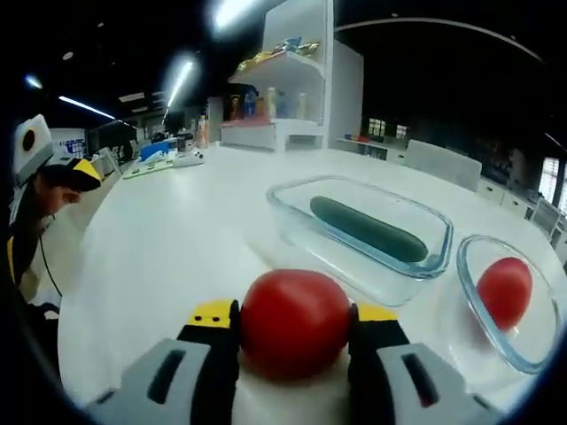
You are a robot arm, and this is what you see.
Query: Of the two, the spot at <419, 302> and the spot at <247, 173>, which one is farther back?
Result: spot at <247, 173>
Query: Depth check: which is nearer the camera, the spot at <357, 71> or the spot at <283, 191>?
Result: spot at <283, 191>
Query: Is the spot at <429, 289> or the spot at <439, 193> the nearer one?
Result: spot at <429, 289>
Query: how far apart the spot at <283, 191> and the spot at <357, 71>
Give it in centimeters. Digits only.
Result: 384.3
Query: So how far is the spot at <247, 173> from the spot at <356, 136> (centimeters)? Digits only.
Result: 263.0
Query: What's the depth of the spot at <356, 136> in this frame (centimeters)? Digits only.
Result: 263.4
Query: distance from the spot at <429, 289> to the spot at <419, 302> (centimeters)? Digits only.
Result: 2.7
